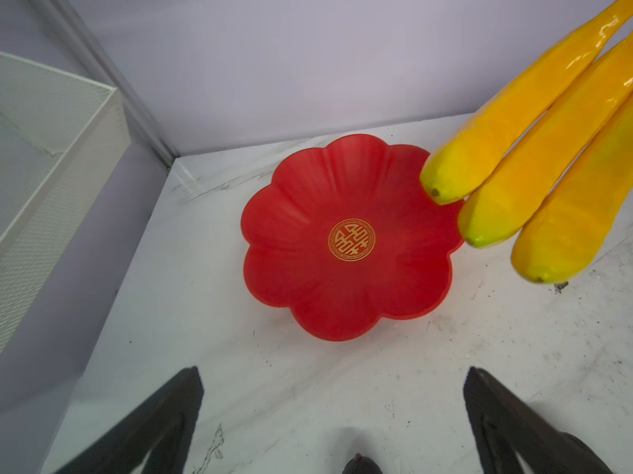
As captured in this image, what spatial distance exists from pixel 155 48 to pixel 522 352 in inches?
23.04

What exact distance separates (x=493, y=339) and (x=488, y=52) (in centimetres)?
38.0

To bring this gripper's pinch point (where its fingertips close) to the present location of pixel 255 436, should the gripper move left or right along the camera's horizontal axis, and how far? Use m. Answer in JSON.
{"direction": "left", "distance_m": 0.062}

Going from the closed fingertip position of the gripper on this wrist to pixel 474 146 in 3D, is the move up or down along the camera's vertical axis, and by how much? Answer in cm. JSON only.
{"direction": "up", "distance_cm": 9.9}

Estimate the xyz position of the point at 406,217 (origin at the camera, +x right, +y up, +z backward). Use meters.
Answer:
(0.114, 0.023, -0.330)

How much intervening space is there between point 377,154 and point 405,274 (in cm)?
15.7

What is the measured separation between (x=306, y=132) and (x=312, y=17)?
0.558ft

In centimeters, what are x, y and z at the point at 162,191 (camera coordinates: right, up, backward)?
(-25.8, 7.2, -47.2)

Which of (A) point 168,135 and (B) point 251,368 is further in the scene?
(A) point 168,135

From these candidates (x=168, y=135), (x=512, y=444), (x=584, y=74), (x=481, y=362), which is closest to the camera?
(x=512, y=444)

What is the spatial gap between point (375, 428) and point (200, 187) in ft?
1.326

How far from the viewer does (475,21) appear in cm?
34.8

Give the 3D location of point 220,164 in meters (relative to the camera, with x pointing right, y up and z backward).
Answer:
(-0.164, 0.119, -0.477)

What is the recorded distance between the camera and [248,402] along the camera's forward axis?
0.273 metres

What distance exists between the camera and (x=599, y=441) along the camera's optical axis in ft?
0.647

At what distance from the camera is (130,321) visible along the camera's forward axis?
353 mm

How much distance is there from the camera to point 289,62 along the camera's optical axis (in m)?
0.408

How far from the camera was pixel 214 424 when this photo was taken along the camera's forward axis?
27.0 centimetres

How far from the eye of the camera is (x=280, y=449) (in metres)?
0.247

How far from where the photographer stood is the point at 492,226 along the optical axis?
0.127m

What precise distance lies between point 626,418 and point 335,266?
279 mm

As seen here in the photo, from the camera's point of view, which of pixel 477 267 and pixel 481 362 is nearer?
pixel 481 362

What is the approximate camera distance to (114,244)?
0.442 meters

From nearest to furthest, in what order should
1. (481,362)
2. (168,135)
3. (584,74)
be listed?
(584,74) → (481,362) → (168,135)

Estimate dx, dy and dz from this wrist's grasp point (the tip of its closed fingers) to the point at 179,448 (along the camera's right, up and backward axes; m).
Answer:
(-0.048, -0.011, 0.009)

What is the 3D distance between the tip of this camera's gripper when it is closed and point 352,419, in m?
0.186

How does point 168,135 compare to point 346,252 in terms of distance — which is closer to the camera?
point 346,252
